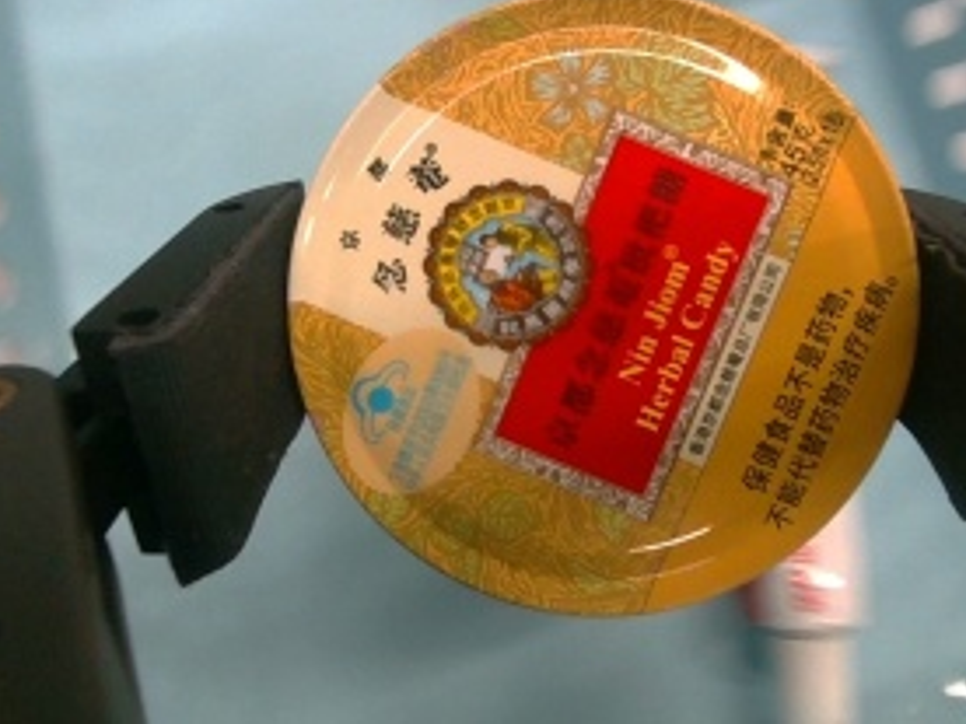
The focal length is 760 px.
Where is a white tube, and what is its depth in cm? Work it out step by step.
Position in the image: (803, 599)
Edges: (750, 612), (862, 612)
Span in the image = 862 - 750 = 112 px
Actual span ≈ 2.0 cm
Depth = focal length * actual span / span in the image = 760 * 2.0 / 112 = 13.6 cm
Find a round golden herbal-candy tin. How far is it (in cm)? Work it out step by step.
Position in the image: (603, 292)
Edges: (463, 580), (745, 17)
Span in the image = sqrt((745 - 463)^2 + (580 - 17)^2) = 630 px
Actual span ≈ 6.4 cm
Depth = focal length * actual span / span in the image = 760 * 6.4 / 630 = 7.7 cm
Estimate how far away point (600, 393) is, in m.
0.08
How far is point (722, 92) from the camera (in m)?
0.07
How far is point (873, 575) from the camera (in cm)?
16.1
